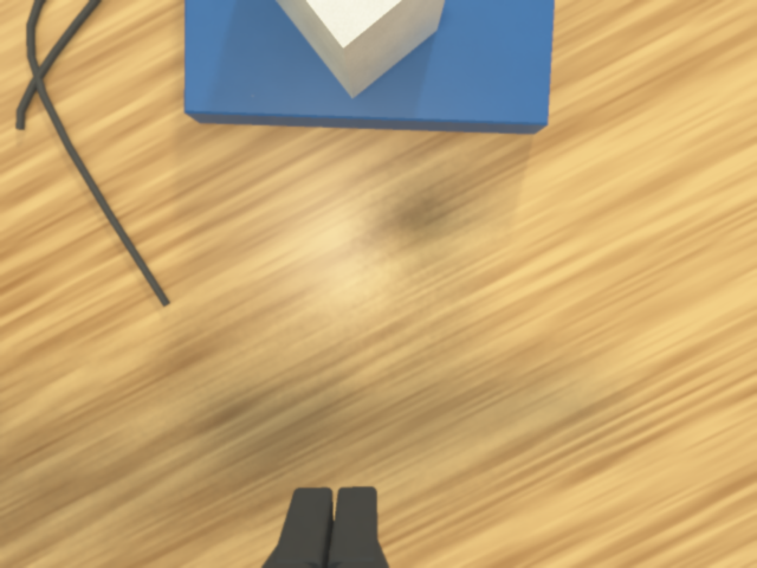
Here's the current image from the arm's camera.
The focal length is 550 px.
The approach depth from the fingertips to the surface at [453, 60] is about 0.088 metres.
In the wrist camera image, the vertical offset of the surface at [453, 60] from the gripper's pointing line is 0.132 metres up.
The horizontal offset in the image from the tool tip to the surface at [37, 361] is 0.137 metres left.
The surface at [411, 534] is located 0.130 metres from the end effector's fingertips.
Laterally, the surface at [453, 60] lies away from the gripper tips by 0.040 metres right.
